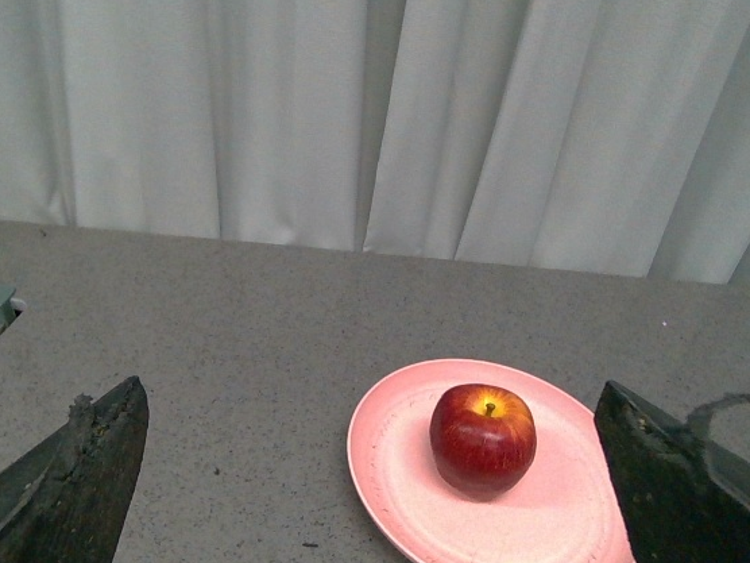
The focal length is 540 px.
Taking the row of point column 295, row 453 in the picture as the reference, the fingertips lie above it.
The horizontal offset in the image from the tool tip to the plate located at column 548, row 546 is 15.4 cm right.
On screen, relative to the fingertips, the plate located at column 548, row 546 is lower.
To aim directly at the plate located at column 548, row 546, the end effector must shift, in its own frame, down.
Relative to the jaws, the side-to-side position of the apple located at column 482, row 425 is 10.8 cm right.
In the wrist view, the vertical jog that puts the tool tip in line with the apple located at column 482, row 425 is 20.3 cm down.
